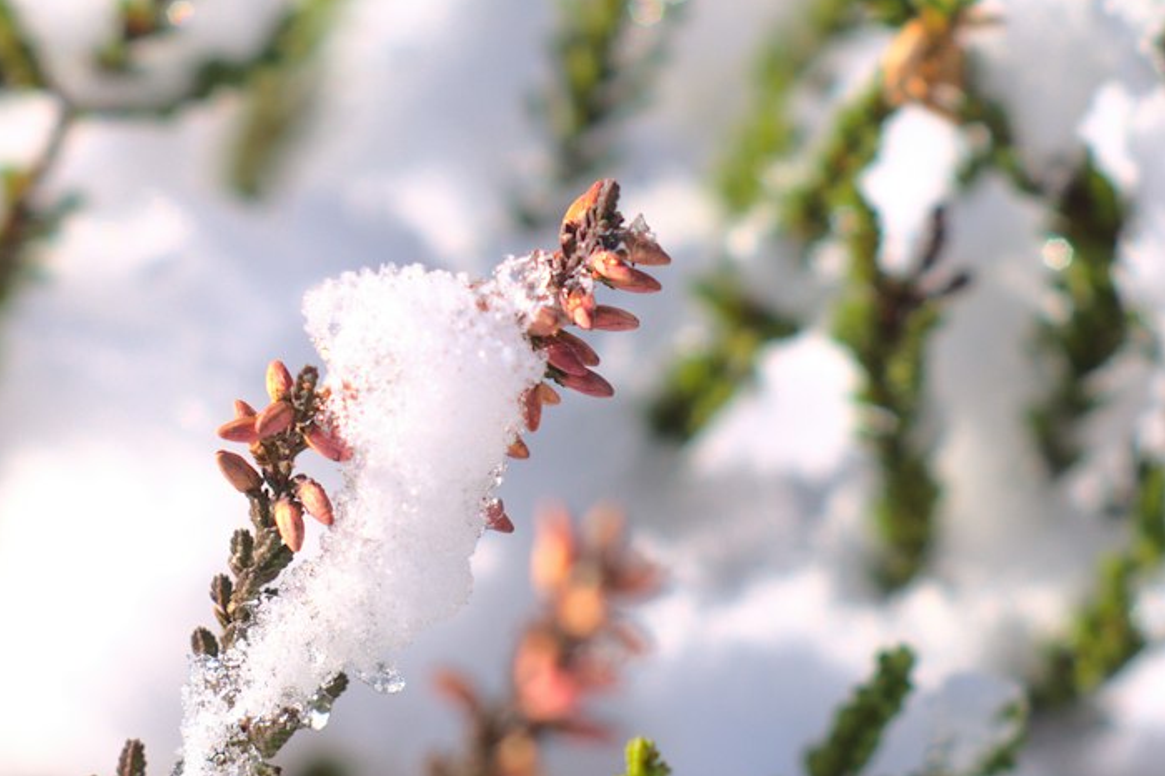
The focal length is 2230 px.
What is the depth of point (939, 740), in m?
0.150
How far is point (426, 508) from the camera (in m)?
0.104
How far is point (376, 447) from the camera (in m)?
0.104
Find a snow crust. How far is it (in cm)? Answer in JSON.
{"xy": [378, 543], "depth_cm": 10.4}
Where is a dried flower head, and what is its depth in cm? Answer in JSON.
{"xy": [580, 303], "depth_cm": 10.1}
